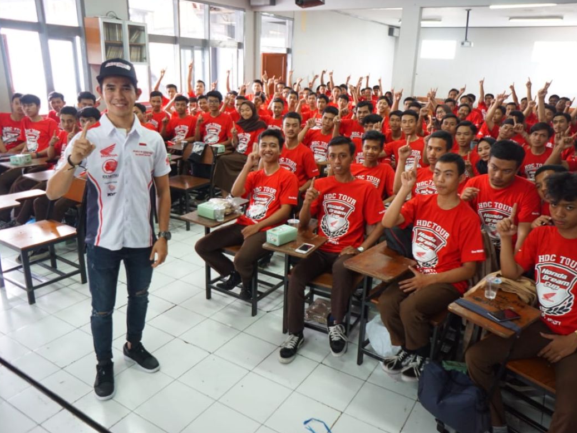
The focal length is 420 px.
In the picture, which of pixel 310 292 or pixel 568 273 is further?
pixel 310 292

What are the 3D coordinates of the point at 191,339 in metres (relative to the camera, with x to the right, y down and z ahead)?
(-0.67, 0.85, 2.91)

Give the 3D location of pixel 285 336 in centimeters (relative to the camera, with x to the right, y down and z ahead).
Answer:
(-2, 85, 296)

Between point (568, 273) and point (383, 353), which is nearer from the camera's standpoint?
point (568, 273)

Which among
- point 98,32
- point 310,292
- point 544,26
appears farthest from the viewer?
point 544,26

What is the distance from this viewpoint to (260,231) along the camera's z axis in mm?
3182

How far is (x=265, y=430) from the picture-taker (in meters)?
2.18

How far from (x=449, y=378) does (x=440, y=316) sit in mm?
375

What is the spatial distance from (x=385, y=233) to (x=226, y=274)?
1348 millimetres

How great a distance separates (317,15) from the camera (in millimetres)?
12276

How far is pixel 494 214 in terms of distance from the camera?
9.30 ft

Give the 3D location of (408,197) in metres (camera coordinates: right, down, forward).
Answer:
(0.93, -0.14, 3.20)

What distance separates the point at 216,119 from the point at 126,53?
2.96 meters

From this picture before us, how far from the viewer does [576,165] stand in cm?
379

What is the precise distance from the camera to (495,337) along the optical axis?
6.79ft

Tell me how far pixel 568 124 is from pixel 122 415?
17.8ft

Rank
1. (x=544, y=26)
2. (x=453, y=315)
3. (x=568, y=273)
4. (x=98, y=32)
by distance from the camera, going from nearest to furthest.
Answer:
(x=568, y=273) → (x=453, y=315) → (x=98, y=32) → (x=544, y=26)

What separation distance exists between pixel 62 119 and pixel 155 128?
1.59m

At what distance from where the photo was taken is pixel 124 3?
7.75 m

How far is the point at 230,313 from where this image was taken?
3.23 m

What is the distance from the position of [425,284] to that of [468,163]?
175cm

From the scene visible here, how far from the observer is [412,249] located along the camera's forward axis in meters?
2.65

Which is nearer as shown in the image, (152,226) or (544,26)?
(152,226)
